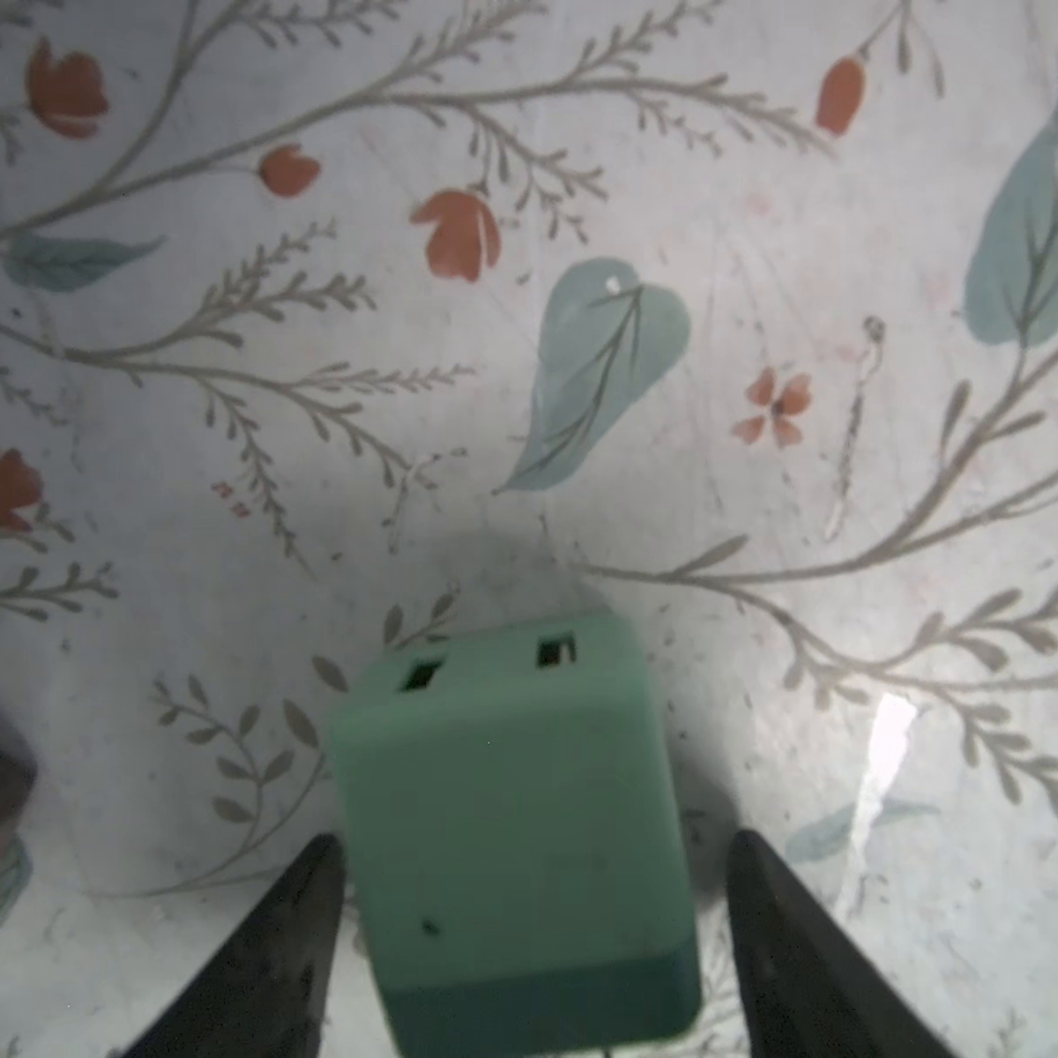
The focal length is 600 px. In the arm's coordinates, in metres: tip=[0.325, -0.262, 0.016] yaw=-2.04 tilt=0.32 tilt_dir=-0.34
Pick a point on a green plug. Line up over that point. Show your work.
Green plug: at (510, 807)
Where the gripper would land: (527, 872)
Gap right in the picture ≈ -0.001 m
Gap up in the picture ≈ 0.025 m
Picture right, in the arm's axes = (cos(yaw), sin(yaw)) = (cos(-2.04), sin(-2.04)) = (-0.452, -0.892)
Picture up, in the arm's axes = (-sin(yaw), cos(yaw)) = (0.892, -0.452)
Move = gap right × picture right + gap up × picture up = -0.001 × (-0.452, -0.892) + 0.025 × (0.892, -0.452) = (0.023, -0.010) m
New position = tip + move = (0.325, -0.262) + (0.023, -0.010) = (0.348, -0.272) m
Length of the move = √(0.023² + (-0.010)²) = 0.025 m
Lined up already (within 0.02 m)? 0.025 ≥ 0.02, so no
